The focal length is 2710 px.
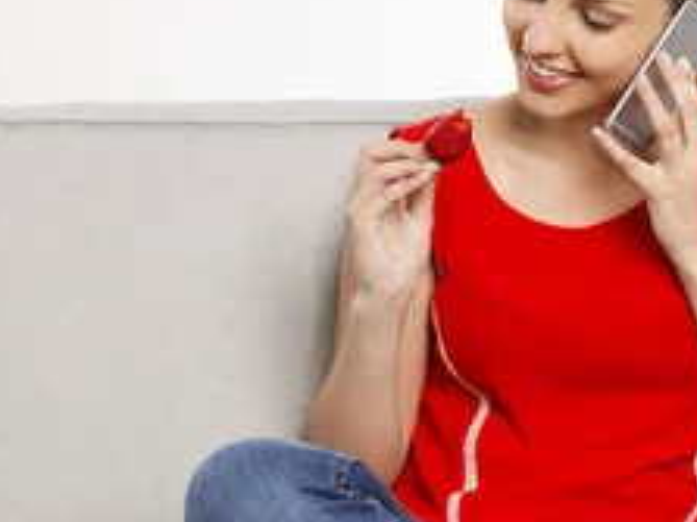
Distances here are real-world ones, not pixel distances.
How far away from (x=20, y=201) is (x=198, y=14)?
185 cm

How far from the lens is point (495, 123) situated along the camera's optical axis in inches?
94.9

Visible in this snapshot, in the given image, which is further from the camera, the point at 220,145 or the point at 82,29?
the point at 82,29

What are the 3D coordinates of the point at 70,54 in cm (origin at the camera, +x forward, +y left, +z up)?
(430, 44, 33)

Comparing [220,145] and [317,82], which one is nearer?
[220,145]

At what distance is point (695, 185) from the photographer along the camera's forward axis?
2240mm

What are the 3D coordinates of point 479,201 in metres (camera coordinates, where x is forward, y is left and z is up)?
(2.35, -0.11, 0.05)

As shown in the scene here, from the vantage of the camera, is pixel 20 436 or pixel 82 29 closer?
pixel 20 436

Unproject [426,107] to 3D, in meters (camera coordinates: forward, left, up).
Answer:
(2.53, -0.07, 0.14)

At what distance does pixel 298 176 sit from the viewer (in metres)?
2.47

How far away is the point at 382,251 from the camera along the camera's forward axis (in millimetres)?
2270

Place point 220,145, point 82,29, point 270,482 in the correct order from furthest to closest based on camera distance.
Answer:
point 82,29
point 220,145
point 270,482

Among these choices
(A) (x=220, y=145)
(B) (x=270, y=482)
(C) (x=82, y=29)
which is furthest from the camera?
(C) (x=82, y=29)

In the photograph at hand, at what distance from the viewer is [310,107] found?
8.26 feet

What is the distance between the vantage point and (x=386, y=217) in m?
2.30

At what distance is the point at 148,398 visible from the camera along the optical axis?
2.43 meters

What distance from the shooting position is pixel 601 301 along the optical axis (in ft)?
7.53

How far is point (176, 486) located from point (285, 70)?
6.37ft

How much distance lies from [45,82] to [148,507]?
1.97m

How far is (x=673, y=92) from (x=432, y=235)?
0.84 ft

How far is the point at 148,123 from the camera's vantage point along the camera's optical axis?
8.23ft

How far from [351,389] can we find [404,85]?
2055 mm

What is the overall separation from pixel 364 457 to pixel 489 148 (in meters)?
0.30
